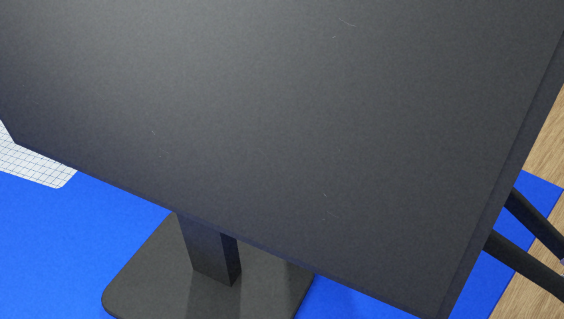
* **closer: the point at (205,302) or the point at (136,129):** the point at (136,129)
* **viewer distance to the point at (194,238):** 51.4 centimetres
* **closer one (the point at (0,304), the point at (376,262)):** the point at (376,262)
